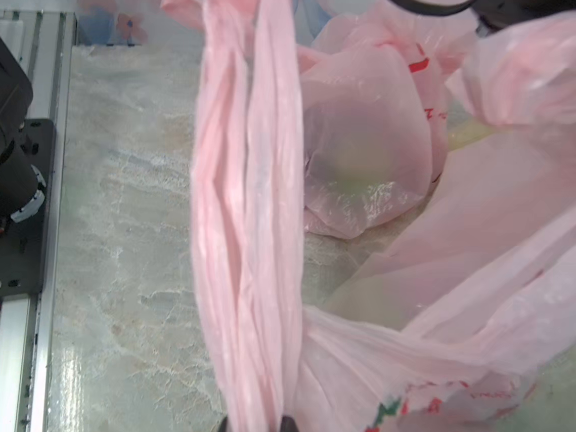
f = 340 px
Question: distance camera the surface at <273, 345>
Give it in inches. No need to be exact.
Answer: 4in, roughly.

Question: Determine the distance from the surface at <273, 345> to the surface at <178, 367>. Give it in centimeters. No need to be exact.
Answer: Approximately 22cm.

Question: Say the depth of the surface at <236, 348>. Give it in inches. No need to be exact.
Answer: The depth is 3in.

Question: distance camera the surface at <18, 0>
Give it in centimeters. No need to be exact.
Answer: Its depth is about 47cm.

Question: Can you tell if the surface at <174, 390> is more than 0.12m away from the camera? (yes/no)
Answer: yes

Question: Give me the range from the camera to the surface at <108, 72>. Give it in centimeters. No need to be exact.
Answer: It's roughly 46cm from the lens.

